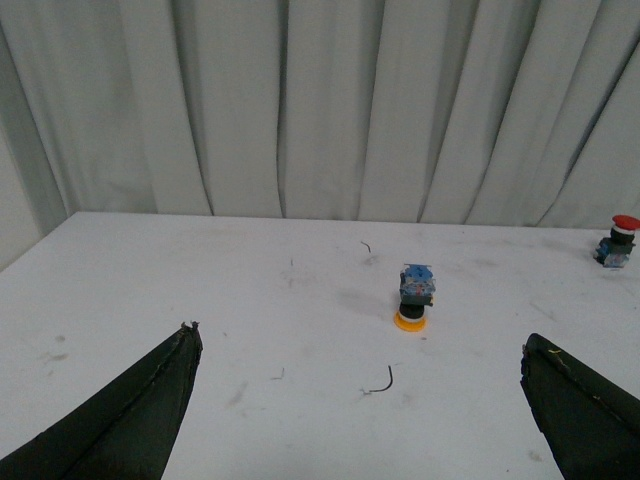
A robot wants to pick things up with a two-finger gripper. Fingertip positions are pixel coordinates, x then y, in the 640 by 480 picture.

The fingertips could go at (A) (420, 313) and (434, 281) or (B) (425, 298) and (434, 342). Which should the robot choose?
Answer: A

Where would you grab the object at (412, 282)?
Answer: [[387, 299], [438, 289]]

